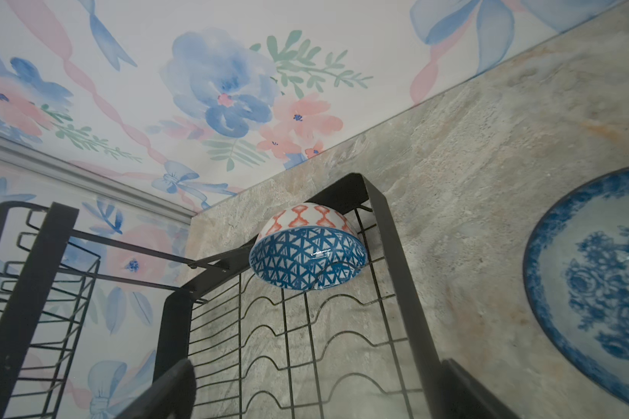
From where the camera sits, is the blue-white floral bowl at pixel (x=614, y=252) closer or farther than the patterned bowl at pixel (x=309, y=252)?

closer

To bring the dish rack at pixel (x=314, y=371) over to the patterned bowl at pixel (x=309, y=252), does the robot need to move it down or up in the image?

up

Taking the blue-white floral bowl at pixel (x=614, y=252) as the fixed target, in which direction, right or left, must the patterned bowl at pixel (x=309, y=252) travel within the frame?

right

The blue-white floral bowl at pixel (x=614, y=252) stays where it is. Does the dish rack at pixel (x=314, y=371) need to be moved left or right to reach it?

right

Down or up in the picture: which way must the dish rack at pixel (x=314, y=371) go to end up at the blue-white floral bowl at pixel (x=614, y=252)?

up

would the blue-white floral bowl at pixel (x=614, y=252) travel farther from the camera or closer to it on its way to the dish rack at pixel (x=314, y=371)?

farther

